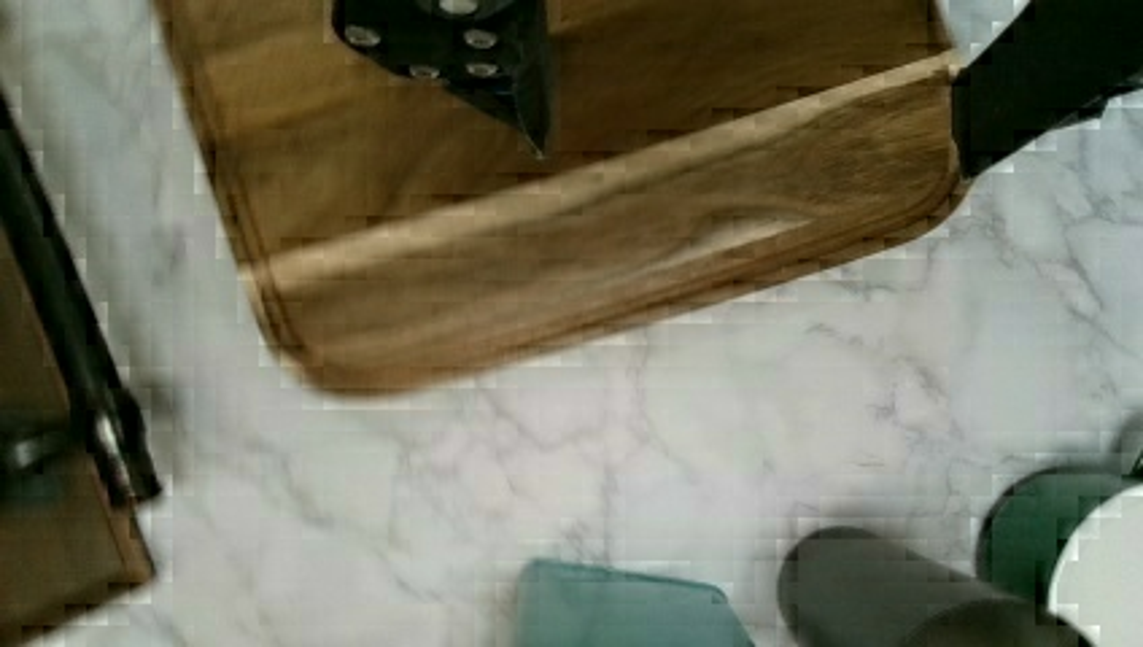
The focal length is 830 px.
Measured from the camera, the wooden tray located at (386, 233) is 17 inches away.
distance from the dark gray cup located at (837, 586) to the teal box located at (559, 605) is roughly 5 inches
